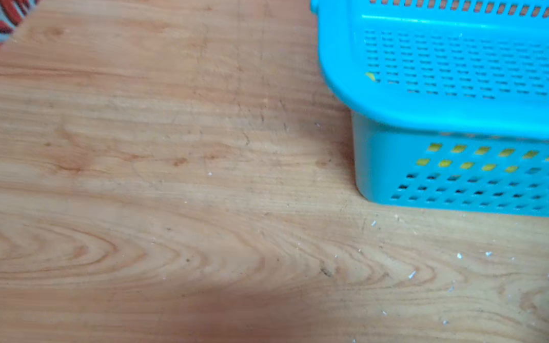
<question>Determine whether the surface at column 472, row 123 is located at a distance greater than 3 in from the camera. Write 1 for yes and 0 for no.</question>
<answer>1</answer>
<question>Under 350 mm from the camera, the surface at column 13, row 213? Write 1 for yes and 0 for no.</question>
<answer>1</answer>
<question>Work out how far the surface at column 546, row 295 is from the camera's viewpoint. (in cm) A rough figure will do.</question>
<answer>18 cm.</answer>
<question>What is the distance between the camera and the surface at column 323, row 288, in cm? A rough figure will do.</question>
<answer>About 19 cm from the camera.</answer>
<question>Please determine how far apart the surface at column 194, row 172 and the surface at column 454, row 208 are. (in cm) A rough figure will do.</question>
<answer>Roughly 17 cm in a straight line.</answer>
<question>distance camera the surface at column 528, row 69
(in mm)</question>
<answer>293 mm, roughly.</answer>
